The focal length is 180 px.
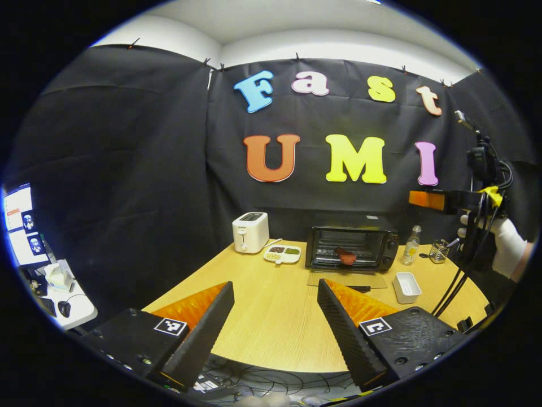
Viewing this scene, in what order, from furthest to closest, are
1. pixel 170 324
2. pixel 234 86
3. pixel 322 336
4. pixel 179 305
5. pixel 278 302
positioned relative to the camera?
pixel 234 86 > pixel 278 302 > pixel 322 336 > pixel 179 305 > pixel 170 324

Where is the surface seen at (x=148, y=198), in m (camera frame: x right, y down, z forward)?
(-0.607, -0.032, 0.748)

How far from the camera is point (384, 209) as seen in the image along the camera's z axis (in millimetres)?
856

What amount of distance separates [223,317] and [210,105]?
47.41 inches

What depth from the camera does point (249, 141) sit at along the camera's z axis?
98.1cm

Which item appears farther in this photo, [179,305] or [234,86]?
[234,86]

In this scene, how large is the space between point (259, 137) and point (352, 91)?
674 mm

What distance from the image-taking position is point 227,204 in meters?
1.08

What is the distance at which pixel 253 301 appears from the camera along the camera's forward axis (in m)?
0.47

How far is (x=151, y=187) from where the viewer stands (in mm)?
758

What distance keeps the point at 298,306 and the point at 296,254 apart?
0.32m

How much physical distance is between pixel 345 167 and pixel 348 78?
2.245 feet

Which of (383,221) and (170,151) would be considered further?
(170,151)

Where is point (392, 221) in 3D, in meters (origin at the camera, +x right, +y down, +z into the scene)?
(0.684, 0.113, 0.847)

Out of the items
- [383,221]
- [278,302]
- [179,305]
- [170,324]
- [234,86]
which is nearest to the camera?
[170,324]

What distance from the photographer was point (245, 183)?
3.348 ft

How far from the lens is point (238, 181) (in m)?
1.01

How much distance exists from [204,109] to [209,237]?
0.91 m

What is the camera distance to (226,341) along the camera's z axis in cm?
29.5

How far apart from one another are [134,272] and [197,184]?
0.67 metres

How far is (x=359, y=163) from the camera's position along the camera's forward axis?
87.7cm

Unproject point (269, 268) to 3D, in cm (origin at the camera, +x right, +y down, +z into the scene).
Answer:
(-1.0, 28.2, 65.5)

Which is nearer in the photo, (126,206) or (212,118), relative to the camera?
(126,206)
